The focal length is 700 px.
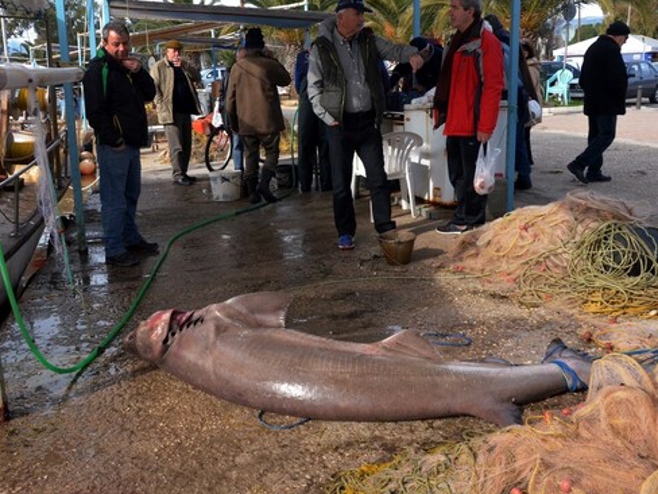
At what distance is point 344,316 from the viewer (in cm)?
489

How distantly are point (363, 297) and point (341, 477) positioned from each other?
2.39 m

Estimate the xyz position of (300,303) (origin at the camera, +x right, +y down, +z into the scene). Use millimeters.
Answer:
(-215, 414, 5216)

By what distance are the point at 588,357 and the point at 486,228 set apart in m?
2.39

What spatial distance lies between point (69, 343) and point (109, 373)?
67 cm

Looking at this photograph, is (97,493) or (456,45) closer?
(97,493)

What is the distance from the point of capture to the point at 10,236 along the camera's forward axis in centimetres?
644

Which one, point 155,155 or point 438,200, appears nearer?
point 438,200

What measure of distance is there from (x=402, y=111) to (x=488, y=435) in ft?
20.2

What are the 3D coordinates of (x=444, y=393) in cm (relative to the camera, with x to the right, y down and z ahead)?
(53, 68, 328)

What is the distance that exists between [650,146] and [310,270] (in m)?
9.76

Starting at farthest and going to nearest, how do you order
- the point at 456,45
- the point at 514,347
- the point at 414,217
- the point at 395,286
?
the point at 414,217 > the point at 456,45 > the point at 395,286 > the point at 514,347

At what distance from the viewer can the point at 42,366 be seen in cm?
421

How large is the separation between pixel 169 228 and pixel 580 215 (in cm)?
454

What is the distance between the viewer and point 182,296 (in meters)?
5.48

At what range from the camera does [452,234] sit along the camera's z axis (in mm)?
6922

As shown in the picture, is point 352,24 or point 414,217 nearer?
point 352,24

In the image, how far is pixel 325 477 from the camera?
2.99m

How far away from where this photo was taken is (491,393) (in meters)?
3.28

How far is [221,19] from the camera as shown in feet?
33.0

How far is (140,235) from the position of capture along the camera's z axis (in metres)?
7.22

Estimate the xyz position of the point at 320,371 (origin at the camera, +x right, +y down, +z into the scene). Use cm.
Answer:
(-4, 61, 344)

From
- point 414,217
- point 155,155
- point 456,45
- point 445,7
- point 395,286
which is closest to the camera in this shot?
point 395,286
